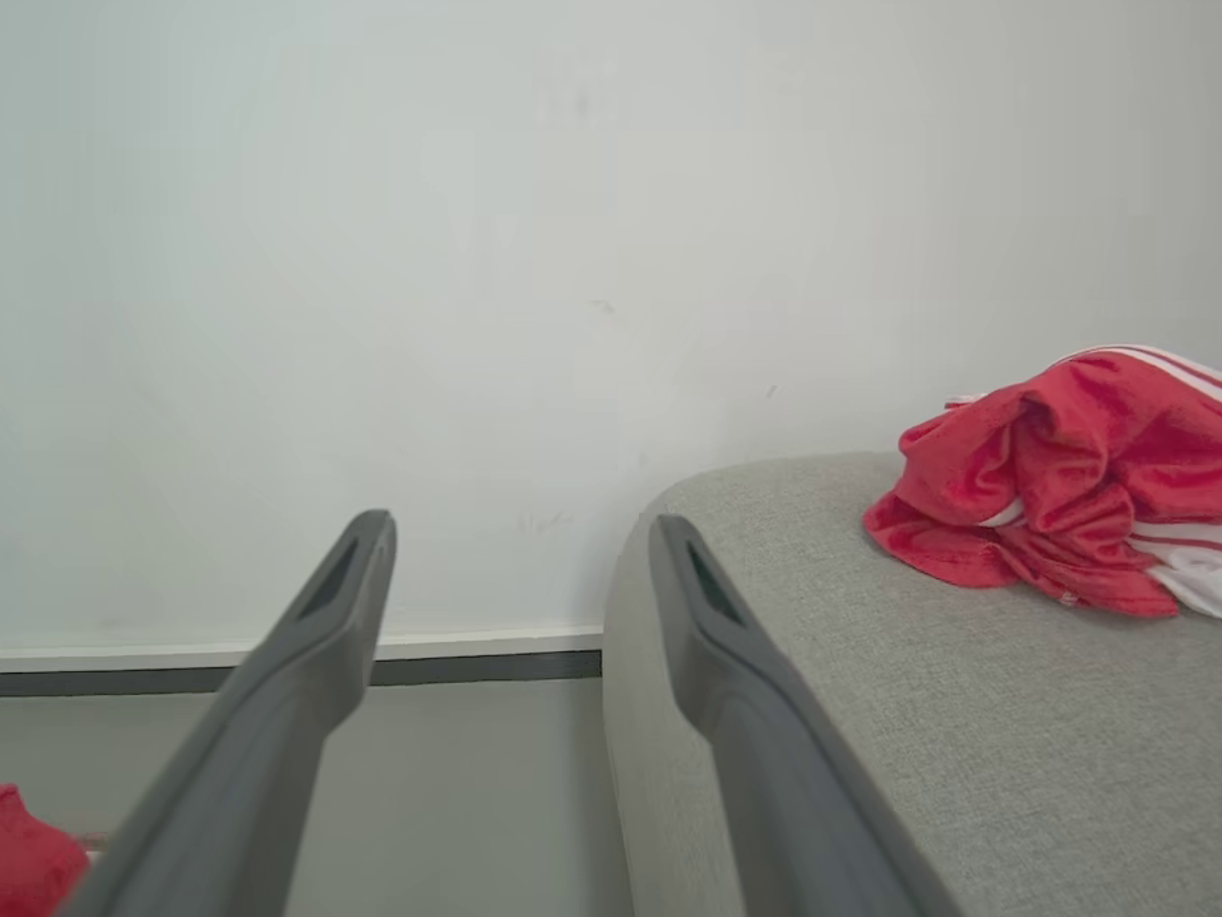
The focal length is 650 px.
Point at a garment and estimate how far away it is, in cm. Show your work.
Location: (1113, 483)
Edges: (1105, 607), (1150, 348)
Apparent size = √((1150 - 1105)² + (607 - 348)²) = 263 px
Physical size ≈ 11.8 cm
Distance = focal length · physical size / apparent size = 650 · 11.8 / 263 = 29.2 cm
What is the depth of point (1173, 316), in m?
0.579
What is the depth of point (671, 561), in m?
0.096
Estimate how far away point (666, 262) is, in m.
0.562
